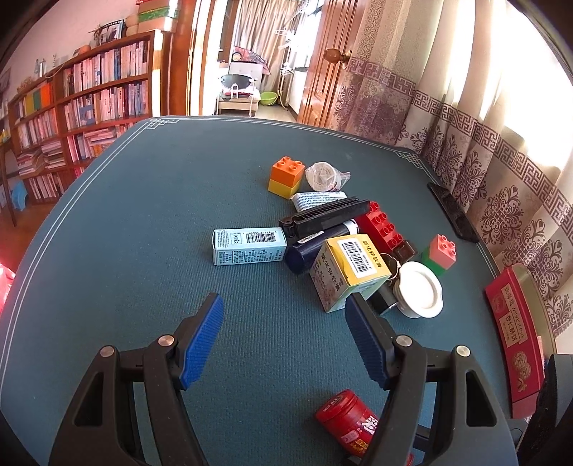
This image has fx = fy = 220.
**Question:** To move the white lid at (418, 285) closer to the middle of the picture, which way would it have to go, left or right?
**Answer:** left

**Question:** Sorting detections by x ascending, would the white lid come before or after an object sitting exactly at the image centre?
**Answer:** after

